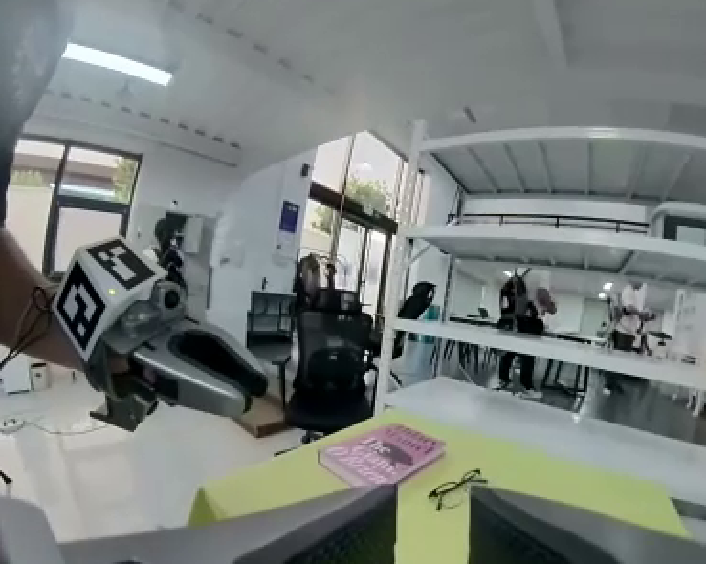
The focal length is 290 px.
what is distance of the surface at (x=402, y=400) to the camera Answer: That's 122.7 centimeters.
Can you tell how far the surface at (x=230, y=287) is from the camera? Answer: Close to 382.5 centimeters.
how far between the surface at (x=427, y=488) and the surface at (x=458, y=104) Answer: ~239.2 centimeters
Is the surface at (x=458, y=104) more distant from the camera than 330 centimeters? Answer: nope
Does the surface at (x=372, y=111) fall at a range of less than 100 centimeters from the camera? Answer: nope
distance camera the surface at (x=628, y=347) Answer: Somewhere near 265.2 centimeters.
